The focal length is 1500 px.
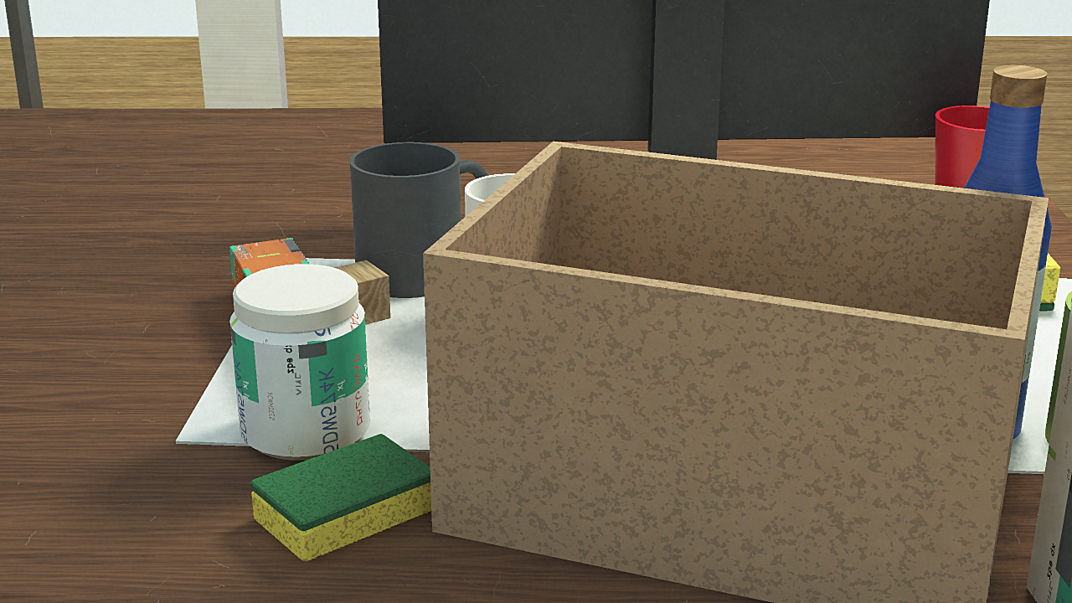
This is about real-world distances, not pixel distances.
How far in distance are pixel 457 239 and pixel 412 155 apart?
1.303 feet

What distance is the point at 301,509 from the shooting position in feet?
2.700

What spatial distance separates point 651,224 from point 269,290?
239mm

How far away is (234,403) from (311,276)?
0.396 ft

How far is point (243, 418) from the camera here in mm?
922

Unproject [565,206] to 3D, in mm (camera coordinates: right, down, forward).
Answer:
(19, -61, 954)

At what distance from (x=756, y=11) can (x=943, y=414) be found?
59.3 centimetres

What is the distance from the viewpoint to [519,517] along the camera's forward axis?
0.822m

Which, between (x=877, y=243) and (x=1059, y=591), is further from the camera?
(x=877, y=243)

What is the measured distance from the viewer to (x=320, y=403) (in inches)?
35.49

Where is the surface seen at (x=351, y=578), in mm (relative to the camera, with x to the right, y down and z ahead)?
(-100, 149, 809)

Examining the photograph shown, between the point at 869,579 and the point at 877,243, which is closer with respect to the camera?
the point at 869,579

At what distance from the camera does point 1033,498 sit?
0.883 metres

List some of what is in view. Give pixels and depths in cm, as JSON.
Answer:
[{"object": "jar", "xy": [300, 361], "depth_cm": 88.7}, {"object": "mug", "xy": [404, 207], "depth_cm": 111.5}]

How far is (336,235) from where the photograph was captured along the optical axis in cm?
126.8

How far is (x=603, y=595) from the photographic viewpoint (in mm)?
795

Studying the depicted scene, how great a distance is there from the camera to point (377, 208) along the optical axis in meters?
1.120

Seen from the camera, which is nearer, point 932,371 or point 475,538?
point 932,371
